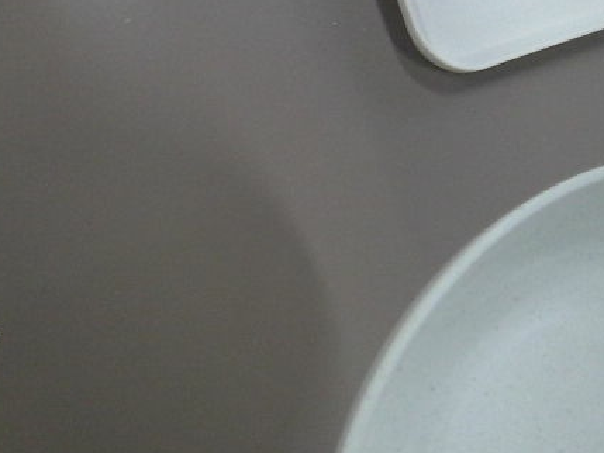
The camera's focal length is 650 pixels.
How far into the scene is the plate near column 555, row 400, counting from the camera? 19.7 centimeters.
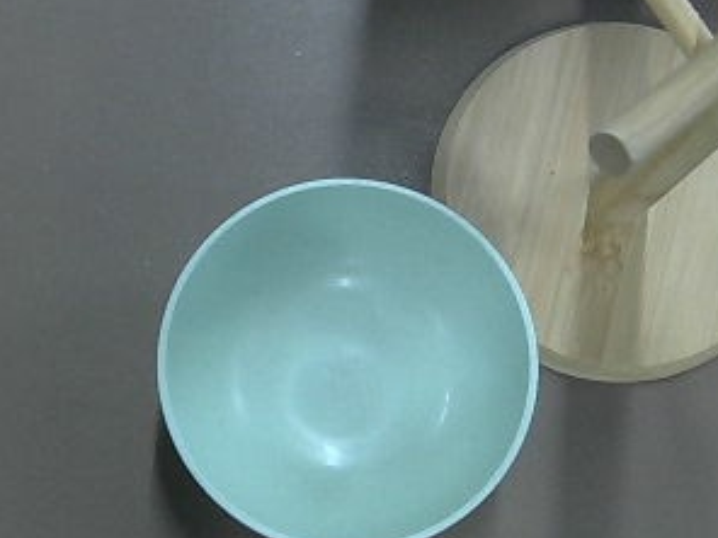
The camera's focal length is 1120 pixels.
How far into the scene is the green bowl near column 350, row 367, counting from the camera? 43.6 centimeters.
